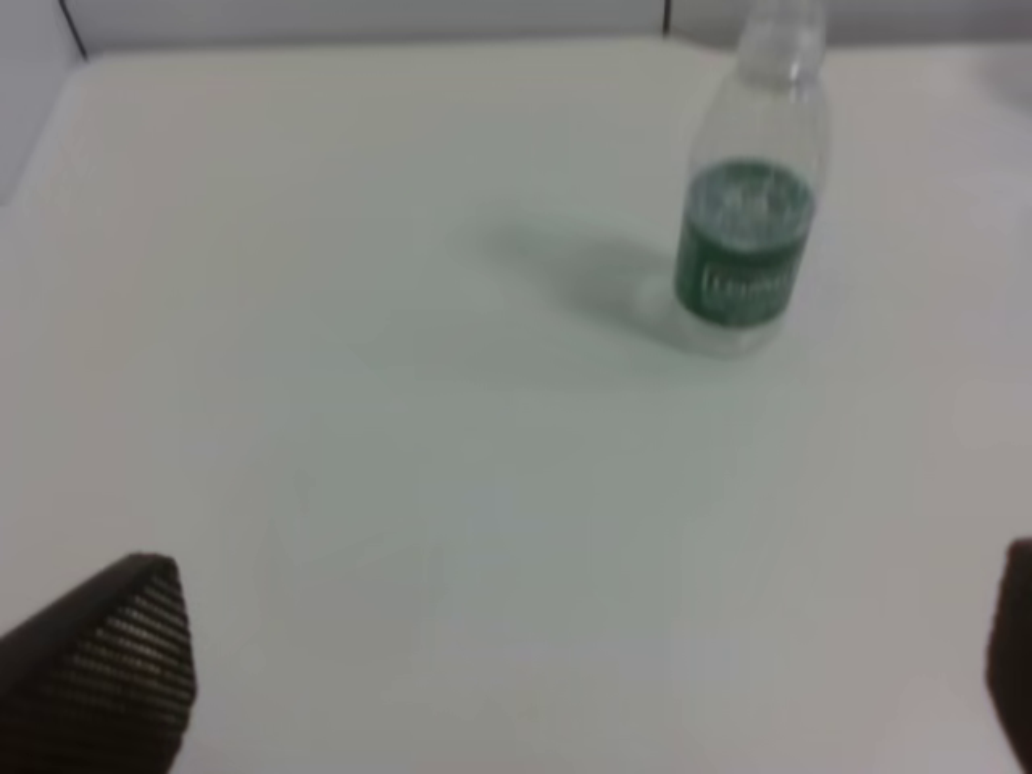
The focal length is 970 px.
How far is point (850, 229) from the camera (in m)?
0.569
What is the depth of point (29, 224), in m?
0.599
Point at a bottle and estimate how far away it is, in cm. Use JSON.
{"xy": [761, 144], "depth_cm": 42.5}
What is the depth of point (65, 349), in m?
0.516
